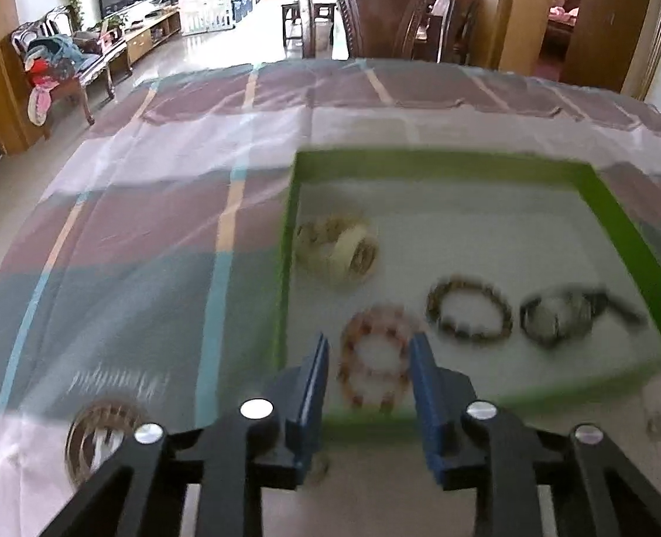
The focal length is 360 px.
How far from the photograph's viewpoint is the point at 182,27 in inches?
142.16

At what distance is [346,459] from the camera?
193 millimetres

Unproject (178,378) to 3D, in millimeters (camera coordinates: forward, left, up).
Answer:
(226, 106, -76)

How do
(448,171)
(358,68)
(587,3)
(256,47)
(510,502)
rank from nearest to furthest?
(510,502) → (448,171) → (358,68) → (587,3) → (256,47)

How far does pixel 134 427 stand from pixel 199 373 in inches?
2.46

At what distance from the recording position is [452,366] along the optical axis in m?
0.226

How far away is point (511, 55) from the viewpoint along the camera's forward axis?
1.731 meters

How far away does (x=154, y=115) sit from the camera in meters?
0.470

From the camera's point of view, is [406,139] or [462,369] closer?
[462,369]

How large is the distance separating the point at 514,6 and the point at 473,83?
1708 millimetres

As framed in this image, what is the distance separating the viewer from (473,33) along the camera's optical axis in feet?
6.459

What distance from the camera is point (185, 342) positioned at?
24.3 cm

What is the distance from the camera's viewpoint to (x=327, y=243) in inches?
10.20

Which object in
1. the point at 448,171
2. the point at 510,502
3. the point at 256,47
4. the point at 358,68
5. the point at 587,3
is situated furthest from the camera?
the point at 256,47

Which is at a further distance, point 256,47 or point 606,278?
point 256,47

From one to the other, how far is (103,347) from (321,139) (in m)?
0.322

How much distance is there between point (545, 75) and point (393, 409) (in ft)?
12.142

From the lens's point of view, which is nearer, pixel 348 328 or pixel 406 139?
pixel 348 328

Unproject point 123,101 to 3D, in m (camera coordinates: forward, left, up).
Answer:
(0.518, 0.380, 0.290)

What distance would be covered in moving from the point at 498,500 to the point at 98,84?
3.865 m

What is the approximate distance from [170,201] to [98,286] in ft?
0.381

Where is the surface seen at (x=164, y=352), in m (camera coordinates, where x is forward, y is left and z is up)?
(0.238, 0.122, -0.062)

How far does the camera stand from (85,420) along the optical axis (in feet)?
0.652
